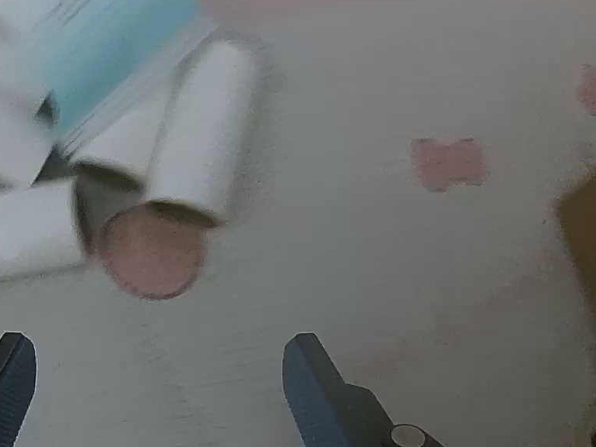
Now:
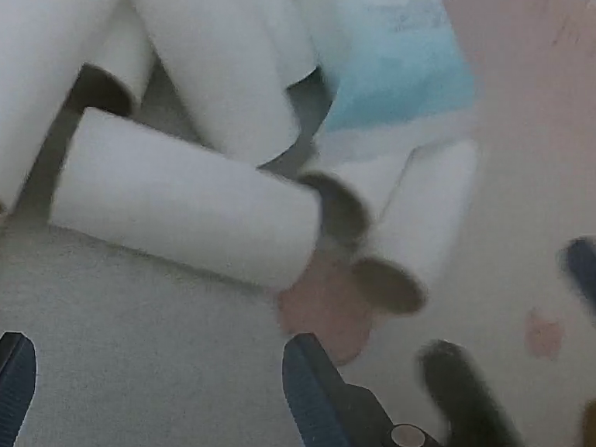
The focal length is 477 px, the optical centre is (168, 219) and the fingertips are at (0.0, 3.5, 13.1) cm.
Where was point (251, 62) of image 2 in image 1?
out of view
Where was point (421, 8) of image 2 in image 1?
out of view
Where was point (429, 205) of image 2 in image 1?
[187, 129]
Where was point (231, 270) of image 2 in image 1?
[51, 263]
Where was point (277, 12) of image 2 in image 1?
out of view
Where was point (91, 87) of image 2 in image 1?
out of view
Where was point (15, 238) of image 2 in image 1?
out of view
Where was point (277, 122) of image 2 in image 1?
[27, 148]
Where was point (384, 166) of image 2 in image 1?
[132, 123]
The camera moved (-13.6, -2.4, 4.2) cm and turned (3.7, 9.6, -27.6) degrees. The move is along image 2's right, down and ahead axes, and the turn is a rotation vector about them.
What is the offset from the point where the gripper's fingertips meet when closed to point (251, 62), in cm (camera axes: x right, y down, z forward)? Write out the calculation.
In image 1: out of view, so can't triangulate
Estimated depth ≈ 18.5 cm
Right of the camera ≈ 3.4 cm
Down from the camera ≈ -6.4 cm
From the fingertips = (right, down, depth) - fingertips = (3.4, -6.4, 18.5) - (0.0, 3.5, 13.1) = (3.4, -9.9, 5.4) cm
Would the fingertips close on that exact spot? no
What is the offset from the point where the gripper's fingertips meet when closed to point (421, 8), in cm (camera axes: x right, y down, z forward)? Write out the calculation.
In image 1: out of view, so can't triangulate
Estimated depth ≈ 18.4 cm
Right of the camera ≈ 11.8 cm
Down from the camera ≈ -9.8 cm
From the fingertips = (right, down, depth) - fingertips = (11.8, -9.8, 18.4) - (0.0, 3.5, 13.1) = (11.8, -13.3, 5.3) cm
Would the fingertips close on that exact spot? no
